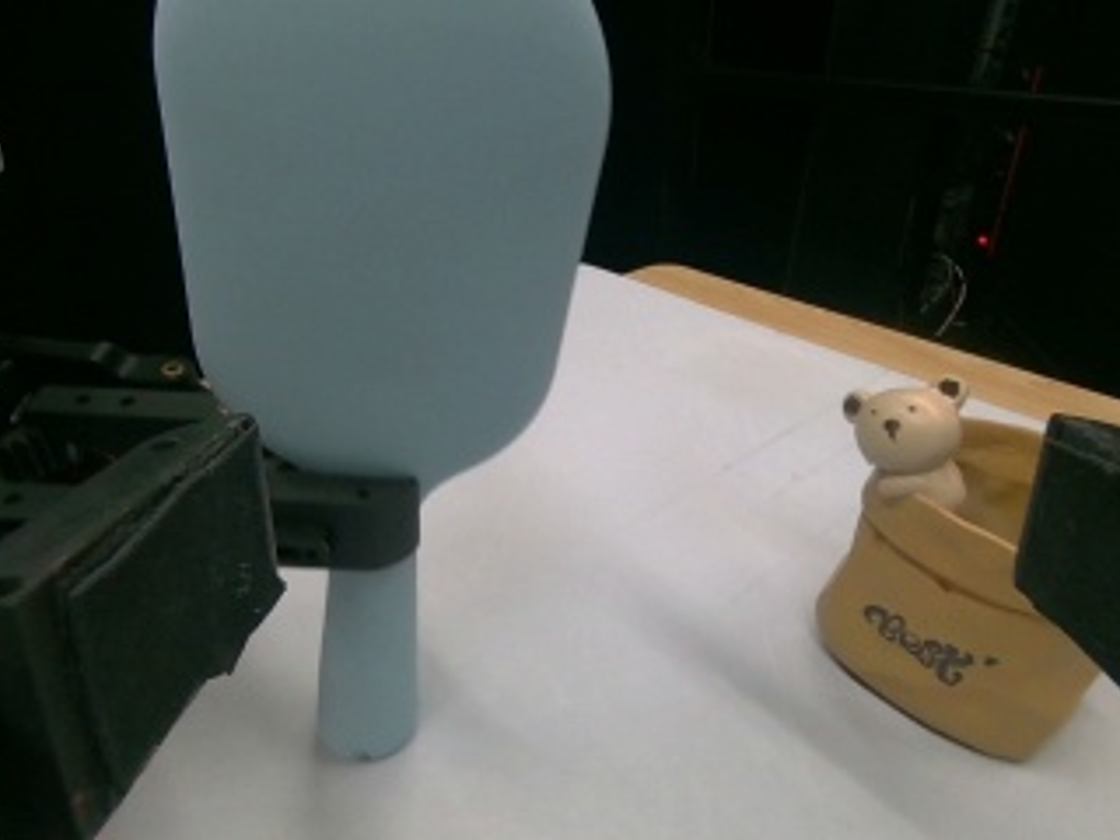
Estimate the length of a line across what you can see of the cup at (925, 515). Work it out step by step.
Real size ~ 11.0 cm
Edge pixels: (895, 389), (981, 750)
Size in the image = sqrt((981 - 895)**2 + (750 - 389)**2) = 371 px
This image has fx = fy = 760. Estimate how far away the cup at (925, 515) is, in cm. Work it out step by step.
Depth = focal length * real size / size in the image = 760 * 11.0 / 371 = 22.5 cm
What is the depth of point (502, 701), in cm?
24.8
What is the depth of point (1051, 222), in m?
1.652
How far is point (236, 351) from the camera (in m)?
0.151
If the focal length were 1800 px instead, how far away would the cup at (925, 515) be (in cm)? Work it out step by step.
Depth = focal length * real size / size in the image = 1800 * 11.0 / 371 = 53.4 cm
